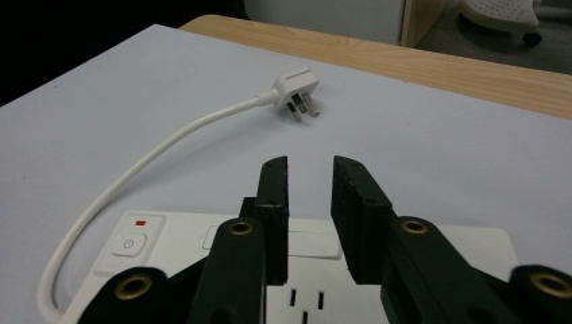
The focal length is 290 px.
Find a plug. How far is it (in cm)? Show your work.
Position in the image: (294, 85)
Edge pixels: (291, 73), (303, 112)
Size in the image = √((303 − 291)² + (112 − 73)²) = 41 px
Physical size ≈ 3.3 cm
Depth = focal length × physical size ÷ size in the image = 290 × 3.3 ÷ 41 = 23.3 cm
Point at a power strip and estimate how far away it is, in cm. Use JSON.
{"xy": [161, 239], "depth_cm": 16.5}
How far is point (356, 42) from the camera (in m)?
0.371
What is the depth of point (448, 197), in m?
0.182
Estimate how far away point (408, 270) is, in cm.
6.1
